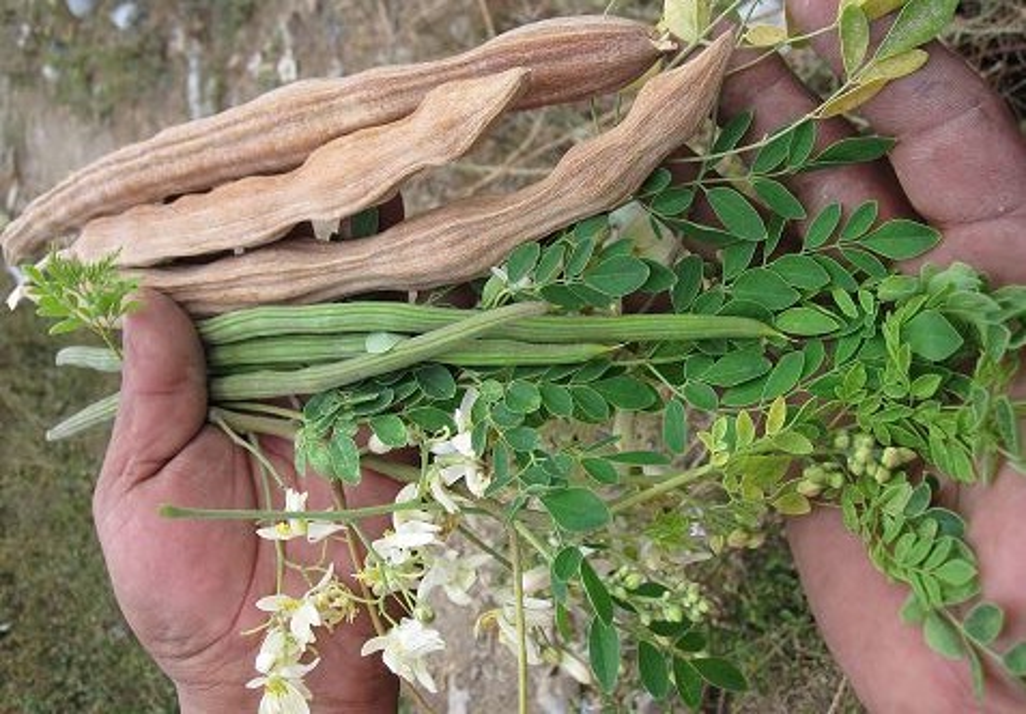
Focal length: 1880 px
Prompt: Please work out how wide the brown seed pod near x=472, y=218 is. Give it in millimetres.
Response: around 24 mm

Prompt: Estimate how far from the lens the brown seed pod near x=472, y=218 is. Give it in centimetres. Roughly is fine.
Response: around 63 cm

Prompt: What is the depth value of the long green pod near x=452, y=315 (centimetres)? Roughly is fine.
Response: around 62 cm

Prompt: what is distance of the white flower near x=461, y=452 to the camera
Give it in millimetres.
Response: around 609 mm

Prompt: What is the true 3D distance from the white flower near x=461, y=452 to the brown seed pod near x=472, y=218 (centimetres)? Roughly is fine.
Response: around 8 cm

